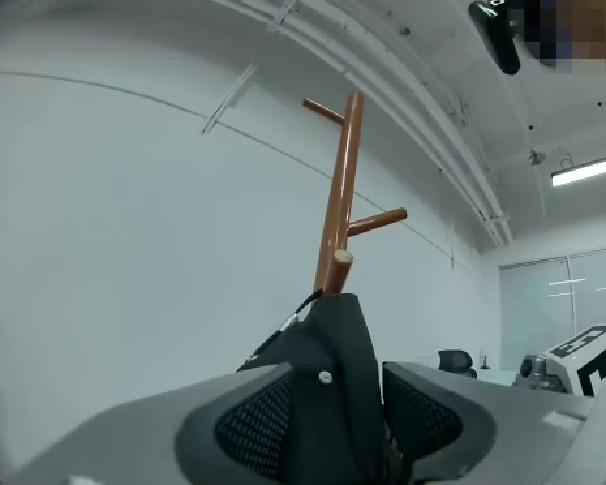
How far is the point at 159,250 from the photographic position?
2.339ft

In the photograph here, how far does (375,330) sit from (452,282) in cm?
139.2

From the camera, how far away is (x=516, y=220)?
2027mm

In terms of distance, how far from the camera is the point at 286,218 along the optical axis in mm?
1007

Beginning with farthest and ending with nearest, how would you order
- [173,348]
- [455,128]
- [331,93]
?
[331,93] > [455,128] > [173,348]

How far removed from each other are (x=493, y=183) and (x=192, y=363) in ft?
11.22

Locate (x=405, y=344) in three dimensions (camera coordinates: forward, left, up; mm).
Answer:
(1173, -733, -741)

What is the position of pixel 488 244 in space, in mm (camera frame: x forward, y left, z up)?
(2433, -3066, 71)

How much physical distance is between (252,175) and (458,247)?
2.48m

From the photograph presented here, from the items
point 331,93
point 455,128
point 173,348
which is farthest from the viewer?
point 331,93

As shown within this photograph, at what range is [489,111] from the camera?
4.855 feet

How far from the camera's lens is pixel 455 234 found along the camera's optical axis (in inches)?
81.51

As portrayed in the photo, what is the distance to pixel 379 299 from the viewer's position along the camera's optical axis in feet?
3.83

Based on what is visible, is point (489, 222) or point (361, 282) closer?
point (361, 282)

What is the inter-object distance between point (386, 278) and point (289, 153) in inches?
39.54

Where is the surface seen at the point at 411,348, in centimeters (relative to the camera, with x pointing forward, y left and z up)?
(118.7, -79.4, -79.2)

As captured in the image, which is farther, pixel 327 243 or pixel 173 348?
pixel 173 348

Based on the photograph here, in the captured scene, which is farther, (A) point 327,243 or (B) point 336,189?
(B) point 336,189

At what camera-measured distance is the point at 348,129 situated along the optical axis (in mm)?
295

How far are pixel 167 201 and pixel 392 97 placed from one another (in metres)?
1.41

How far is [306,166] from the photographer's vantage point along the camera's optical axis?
1.16 m

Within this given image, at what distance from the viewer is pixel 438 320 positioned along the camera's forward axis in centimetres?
145.3

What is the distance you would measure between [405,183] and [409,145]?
676 millimetres
